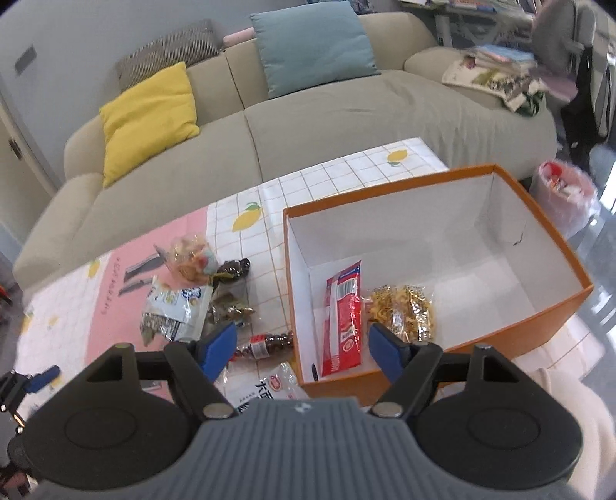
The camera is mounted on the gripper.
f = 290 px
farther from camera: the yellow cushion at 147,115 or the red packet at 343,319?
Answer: yellow cushion
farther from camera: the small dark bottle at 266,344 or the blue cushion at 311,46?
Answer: blue cushion
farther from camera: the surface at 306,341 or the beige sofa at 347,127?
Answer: beige sofa at 347,127
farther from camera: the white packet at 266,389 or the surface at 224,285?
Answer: surface at 224,285
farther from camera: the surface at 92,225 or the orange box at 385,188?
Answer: surface at 92,225
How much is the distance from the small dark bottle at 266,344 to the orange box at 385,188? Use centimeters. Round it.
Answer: 23
